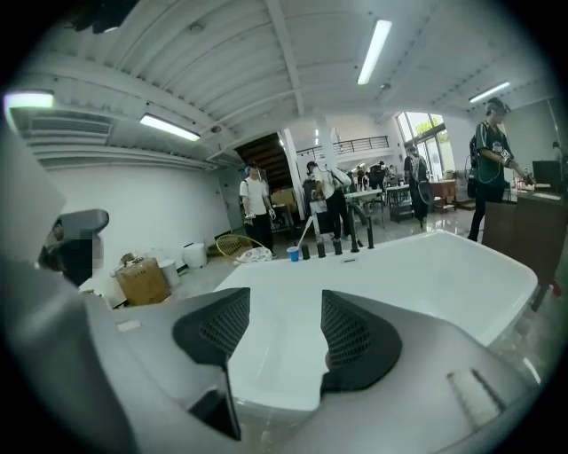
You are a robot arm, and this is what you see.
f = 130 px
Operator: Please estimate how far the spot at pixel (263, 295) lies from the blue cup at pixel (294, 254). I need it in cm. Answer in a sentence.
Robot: Taking depth into account, the spot at pixel (263, 295) and the blue cup at pixel (294, 254) are 37cm apart.
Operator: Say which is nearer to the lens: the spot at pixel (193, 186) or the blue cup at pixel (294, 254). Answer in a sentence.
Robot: Of the spot at pixel (193, 186) and the blue cup at pixel (294, 254), the one in front from the camera's view is the blue cup at pixel (294, 254).
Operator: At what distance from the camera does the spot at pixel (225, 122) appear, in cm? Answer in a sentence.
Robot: From the viewpoint of this photo, the spot at pixel (225, 122) is 222cm away.
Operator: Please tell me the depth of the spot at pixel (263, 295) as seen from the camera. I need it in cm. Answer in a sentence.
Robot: Along the camera's viewing axis, the spot at pixel (263, 295) is 84cm out.
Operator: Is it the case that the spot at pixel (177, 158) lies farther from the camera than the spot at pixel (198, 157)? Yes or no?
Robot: No
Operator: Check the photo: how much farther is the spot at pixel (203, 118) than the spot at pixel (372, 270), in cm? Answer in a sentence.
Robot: The spot at pixel (203, 118) sits deeper in the scene than the spot at pixel (372, 270), by 105cm.
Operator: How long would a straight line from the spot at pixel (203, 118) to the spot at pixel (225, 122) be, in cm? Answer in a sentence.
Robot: Taking depth into account, the spot at pixel (203, 118) and the spot at pixel (225, 122) are 59cm apart.
